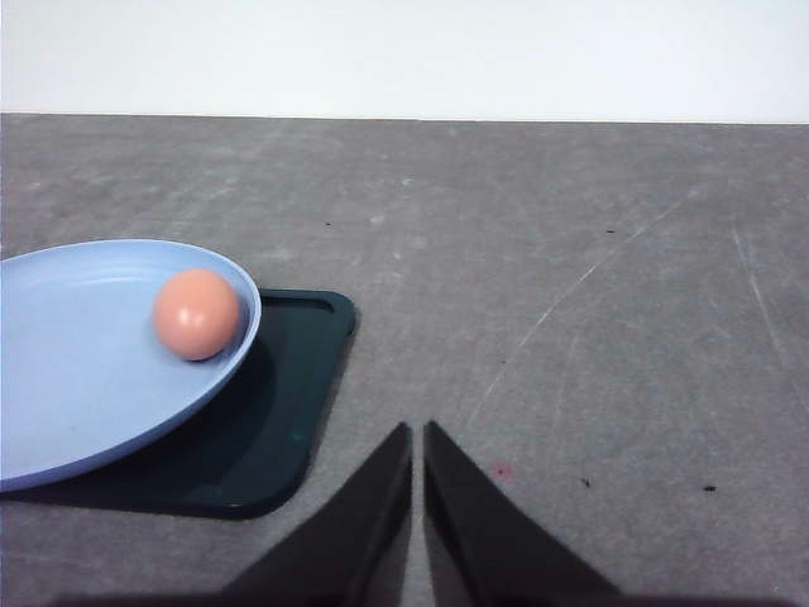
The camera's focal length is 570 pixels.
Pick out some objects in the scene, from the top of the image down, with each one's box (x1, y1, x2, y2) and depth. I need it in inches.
- light blue plate: [0, 240, 260, 492], 11.7 in
- orange ball: [153, 268, 239, 360], 11.5 in
- black tray: [4, 290, 355, 518], 10.4 in

